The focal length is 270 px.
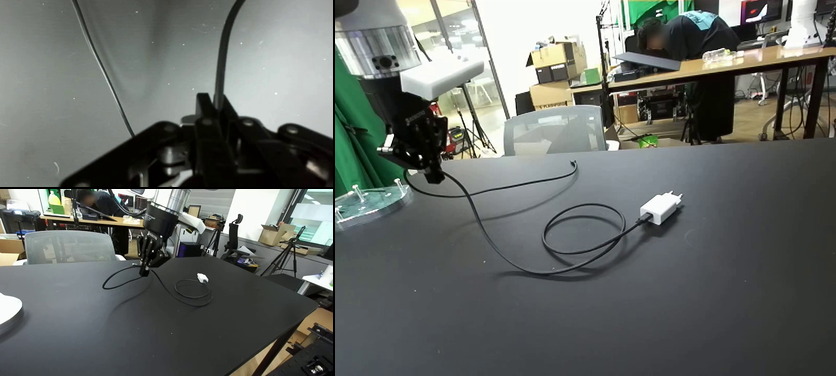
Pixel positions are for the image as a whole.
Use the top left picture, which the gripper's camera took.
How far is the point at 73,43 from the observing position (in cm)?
29.1

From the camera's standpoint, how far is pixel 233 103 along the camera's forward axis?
303 mm

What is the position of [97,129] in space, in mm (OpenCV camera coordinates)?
(-91, 47, 352)

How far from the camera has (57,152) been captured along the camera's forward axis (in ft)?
1.258

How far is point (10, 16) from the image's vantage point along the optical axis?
285mm

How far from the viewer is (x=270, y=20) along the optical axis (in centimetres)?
25.0

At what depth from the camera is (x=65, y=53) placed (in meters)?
0.298

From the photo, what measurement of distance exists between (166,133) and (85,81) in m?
0.222

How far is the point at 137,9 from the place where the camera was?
0.860 ft

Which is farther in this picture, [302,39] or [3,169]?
[3,169]

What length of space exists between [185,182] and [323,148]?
60mm

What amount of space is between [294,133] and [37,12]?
0.270m

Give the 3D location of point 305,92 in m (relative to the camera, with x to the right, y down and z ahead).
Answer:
(0.146, -0.002, 0.283)

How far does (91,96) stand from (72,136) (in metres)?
0.077

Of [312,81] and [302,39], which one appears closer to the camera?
[302,39]

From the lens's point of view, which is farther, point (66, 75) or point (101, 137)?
point (101, 137)

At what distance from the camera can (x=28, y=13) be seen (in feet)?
0.919
